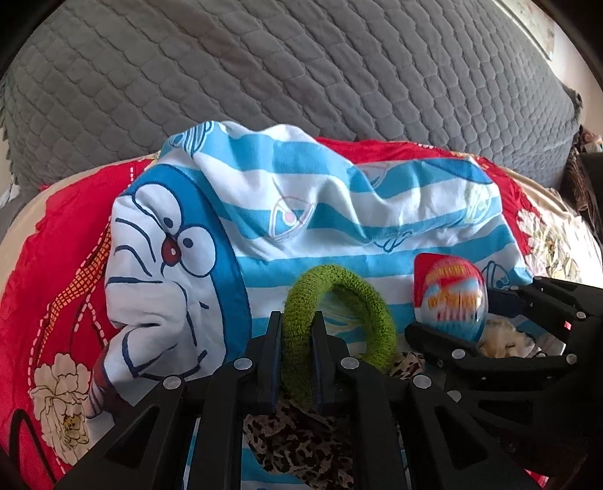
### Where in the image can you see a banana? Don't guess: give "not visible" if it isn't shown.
not visible

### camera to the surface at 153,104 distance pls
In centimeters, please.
25.1 centimeters

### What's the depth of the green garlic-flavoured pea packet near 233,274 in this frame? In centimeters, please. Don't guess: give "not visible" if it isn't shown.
not visible

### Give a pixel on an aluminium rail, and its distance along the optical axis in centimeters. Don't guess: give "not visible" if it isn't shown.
not visible

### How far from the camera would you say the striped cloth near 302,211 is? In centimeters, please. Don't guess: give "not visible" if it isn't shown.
14.4 centimeters

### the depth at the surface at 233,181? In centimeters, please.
11.8 centimeters

